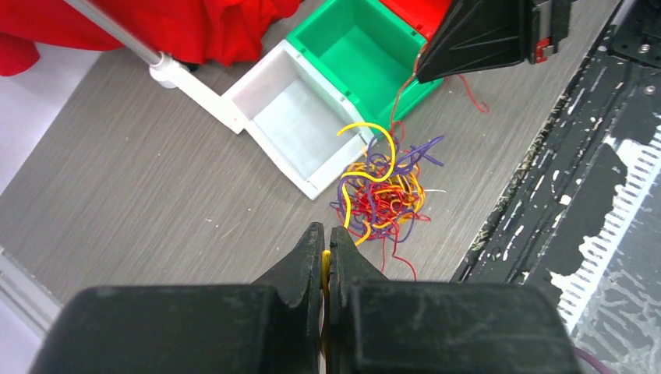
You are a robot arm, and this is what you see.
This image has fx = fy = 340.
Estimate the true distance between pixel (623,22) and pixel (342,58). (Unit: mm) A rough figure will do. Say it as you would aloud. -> three hundred seventy-nine millimetres
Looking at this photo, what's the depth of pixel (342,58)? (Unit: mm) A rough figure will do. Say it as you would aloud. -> five hundred fifteen millimetres
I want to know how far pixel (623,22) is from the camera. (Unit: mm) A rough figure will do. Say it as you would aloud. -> four hundred forty-five millimetres
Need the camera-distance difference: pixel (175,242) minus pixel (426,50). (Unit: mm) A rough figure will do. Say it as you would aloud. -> two hundred thirty-eight millimetres
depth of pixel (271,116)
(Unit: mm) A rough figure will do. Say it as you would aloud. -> five hundred nineteen millimetres
